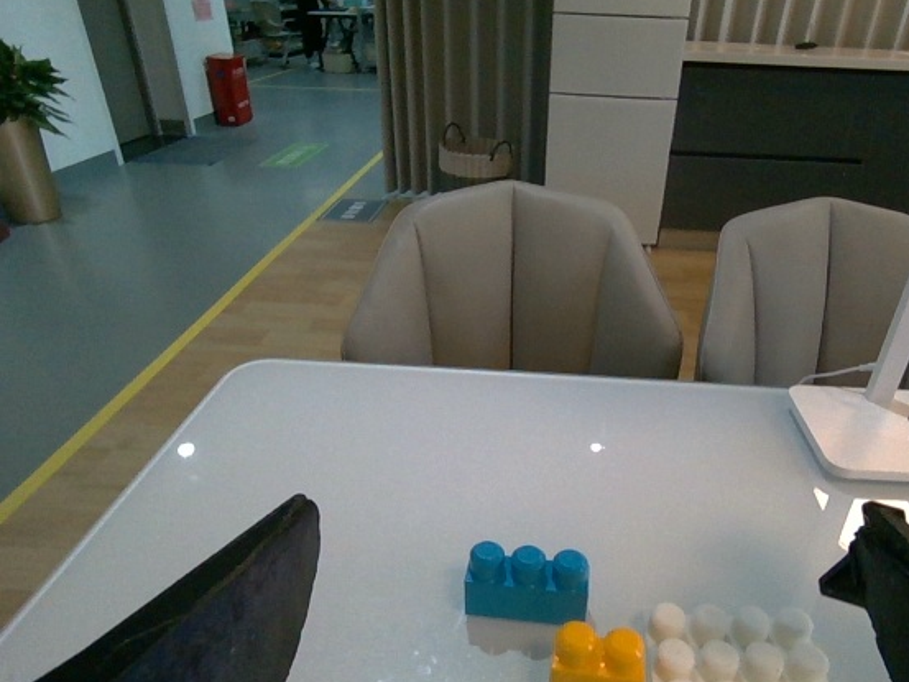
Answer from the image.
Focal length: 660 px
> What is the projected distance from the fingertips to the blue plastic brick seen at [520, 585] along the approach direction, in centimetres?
~27.6 centimetres
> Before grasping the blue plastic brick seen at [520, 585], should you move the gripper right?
no
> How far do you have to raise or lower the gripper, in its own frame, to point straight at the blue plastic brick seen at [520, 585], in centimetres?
down: 31.0 centimetres
